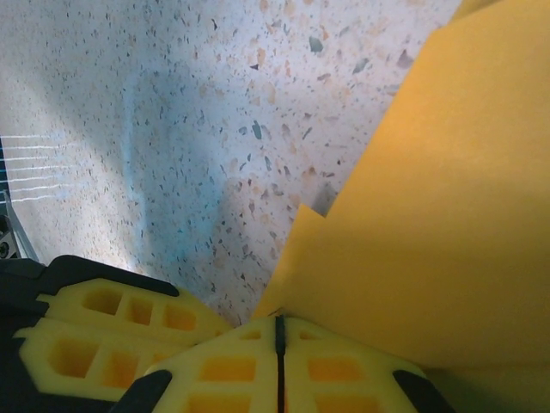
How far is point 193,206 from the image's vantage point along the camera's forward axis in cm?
12.1

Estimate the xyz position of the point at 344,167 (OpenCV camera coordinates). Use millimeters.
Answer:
(15, -9, 73)

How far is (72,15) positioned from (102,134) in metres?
0.07

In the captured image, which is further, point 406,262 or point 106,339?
point 106,339

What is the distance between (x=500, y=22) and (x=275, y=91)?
0.159ft

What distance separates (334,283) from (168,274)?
0.09 metres

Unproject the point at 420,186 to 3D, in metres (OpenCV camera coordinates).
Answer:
(0.025, -0.004, 0.057)

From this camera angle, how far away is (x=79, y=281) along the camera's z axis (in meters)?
0.10

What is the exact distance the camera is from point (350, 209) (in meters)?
0.07

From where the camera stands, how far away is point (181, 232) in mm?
131

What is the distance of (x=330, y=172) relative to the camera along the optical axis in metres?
0.07

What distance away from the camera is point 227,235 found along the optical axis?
109mm

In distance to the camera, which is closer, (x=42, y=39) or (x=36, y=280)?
(x=36, y=280)

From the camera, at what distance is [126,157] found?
0.16 metres

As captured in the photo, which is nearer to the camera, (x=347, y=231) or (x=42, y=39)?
(x=347, y=231)

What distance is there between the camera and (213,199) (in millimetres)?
111

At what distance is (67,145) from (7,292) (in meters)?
0.17
